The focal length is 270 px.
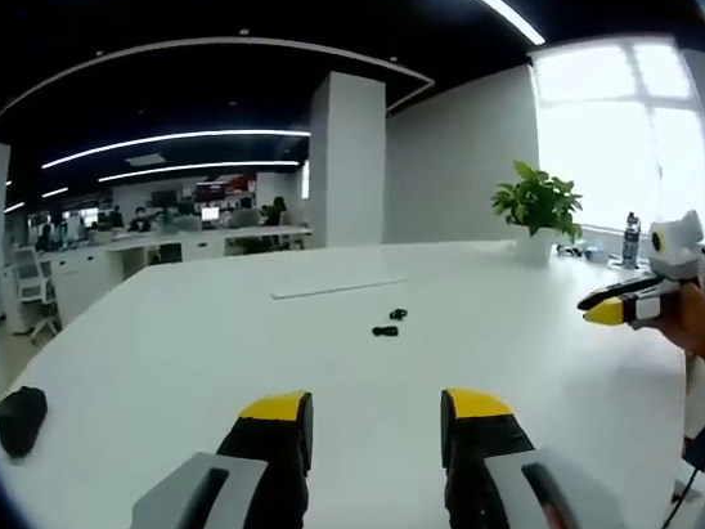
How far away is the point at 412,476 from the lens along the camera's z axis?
12.2 centimetres

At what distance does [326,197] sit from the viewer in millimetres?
3103

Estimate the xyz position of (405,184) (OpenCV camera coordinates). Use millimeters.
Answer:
(757, -1145, 3754)

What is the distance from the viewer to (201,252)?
2030mm

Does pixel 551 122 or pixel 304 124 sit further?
pixel 304 124

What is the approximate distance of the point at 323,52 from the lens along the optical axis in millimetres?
2407

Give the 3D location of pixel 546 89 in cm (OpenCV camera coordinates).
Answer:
(184.9, -172.4, 173.9)

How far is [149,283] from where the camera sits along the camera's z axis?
0.556m

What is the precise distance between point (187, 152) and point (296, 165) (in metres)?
2.366

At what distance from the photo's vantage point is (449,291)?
0.504 meters

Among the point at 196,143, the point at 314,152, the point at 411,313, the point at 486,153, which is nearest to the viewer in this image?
the point at 411,313

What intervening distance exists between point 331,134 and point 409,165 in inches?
49.89

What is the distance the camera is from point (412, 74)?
2.657 metres

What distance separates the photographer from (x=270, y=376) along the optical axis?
230 millimetres

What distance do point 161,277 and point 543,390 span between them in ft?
2.760

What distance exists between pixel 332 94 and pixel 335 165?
36.29 inches

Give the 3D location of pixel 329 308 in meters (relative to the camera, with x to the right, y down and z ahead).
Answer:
(-0.036, 0.070, 0.433)

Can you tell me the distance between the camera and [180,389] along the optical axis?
186mm

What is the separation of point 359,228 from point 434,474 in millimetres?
3228

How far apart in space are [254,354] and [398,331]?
179 mm

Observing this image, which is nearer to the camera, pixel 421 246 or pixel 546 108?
pixel 421 246

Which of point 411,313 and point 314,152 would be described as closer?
point 411,313

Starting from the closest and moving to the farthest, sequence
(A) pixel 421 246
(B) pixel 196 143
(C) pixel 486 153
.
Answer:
(A) pixel 421 246 < (C) pixel 486 153 < (B) pixel 196 143
